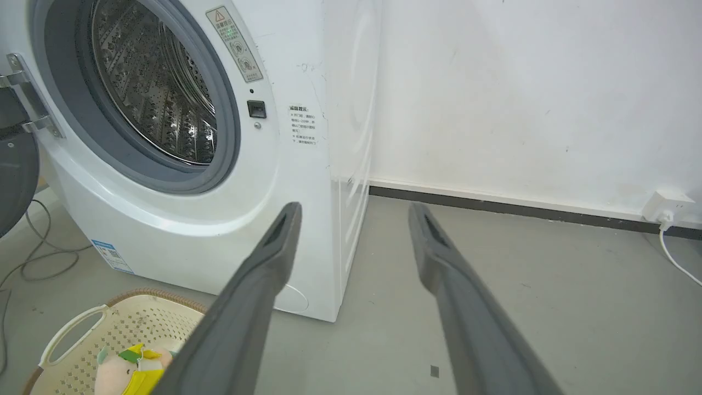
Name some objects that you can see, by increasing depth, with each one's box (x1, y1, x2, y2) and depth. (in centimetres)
1. pink plush toy: [95, 344, 173, 395]; 40.2 cm
2. beige plastic laundry basket: [24, 289, 206, 395]; 53.6 cm
3. white washing machine: [0, 0, 382, 321]; 58.6 cm

